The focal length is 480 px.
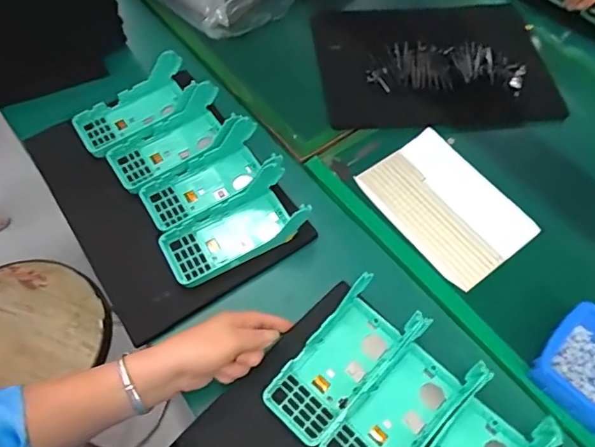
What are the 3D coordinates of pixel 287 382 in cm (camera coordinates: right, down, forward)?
(-1.1, 16.8, 50.5)

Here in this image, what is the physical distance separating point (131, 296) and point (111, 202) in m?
0.14

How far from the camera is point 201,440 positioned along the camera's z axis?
48.3 cm

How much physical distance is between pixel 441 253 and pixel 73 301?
62.0cm

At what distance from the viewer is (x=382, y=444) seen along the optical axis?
1.558 ft

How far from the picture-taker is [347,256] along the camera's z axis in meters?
0.59

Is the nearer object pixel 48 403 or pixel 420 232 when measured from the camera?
pixel 48 403

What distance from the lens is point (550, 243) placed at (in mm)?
587

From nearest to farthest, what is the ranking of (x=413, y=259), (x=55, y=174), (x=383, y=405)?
(x=383, y=405)
(x=413, y=259)
(x=55, y=174)

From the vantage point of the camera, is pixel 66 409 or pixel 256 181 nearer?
pixel 66 409

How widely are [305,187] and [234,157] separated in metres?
0.11

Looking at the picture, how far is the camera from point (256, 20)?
766 millimetres

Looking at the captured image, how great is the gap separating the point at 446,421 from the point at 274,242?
0.874ft

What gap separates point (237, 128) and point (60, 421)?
1.257 ft

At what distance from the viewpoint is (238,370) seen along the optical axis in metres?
0.48

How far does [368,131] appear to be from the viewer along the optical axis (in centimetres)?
67.0

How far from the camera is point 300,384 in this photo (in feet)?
1.66

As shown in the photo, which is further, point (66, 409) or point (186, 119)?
point (186, 119)

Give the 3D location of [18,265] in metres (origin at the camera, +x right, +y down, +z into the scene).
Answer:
(-0.501, 0.076, 0.860)

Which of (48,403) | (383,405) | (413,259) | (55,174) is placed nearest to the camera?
(48,403)

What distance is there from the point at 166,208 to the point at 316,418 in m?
0.31

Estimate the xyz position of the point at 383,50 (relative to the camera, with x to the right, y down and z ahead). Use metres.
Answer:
(0.131, -0.263, 0.729)

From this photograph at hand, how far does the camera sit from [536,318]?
0.55m
